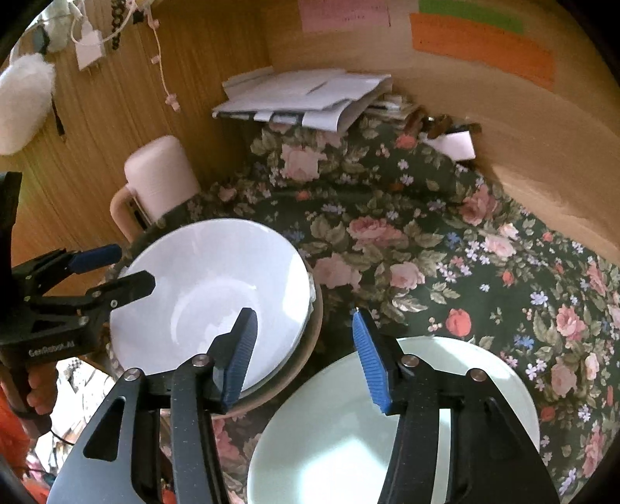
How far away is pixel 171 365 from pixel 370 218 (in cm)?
25.3

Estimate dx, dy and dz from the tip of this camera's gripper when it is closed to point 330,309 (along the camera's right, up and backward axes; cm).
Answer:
(2.2, -0.9, -7.4)

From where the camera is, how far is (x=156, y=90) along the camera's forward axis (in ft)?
0.717

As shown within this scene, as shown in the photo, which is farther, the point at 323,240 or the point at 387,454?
the point at 323,240

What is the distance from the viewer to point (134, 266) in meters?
0.163

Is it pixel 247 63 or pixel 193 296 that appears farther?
pixel 247 63

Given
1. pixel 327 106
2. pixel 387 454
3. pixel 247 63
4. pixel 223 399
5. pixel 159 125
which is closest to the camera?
pixel 223 399

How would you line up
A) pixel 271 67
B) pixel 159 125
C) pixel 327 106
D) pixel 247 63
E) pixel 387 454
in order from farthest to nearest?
1. pixel 271 67
2. pixel 247 63
3. pixel 159 125
4. pixel 327 106
5. pixel 387 454

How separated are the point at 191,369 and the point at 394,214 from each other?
27.1 centimetres

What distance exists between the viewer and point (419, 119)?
0.824 feet

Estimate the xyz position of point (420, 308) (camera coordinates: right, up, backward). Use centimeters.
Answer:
(10.4, -4.5, -19.1)

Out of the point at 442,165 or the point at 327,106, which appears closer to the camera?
the point at 327,106

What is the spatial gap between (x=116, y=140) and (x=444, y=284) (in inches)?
16.39

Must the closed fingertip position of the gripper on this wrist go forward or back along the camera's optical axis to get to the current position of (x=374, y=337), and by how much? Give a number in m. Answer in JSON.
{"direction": "back", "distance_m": 0.038}

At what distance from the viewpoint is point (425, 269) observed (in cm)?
21.6

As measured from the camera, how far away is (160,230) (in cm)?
24.8

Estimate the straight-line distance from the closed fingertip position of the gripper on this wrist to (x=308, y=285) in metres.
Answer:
0.024

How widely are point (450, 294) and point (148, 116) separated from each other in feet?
1.351

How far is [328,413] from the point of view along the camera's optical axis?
12.8 cm

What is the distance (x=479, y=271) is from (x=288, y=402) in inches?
8.67

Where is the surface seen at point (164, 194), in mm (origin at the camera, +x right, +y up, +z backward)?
(-160, 73, -237)

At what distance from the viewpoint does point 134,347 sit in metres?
0.131

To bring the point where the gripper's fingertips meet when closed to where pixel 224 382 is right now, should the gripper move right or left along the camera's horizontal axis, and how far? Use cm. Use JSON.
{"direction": "left", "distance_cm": 2.6}

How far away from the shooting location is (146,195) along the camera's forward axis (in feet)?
0.756

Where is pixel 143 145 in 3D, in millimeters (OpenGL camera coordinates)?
(-213, 149, -244)

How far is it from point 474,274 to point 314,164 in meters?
0.220

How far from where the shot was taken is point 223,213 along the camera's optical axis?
0.315 meters
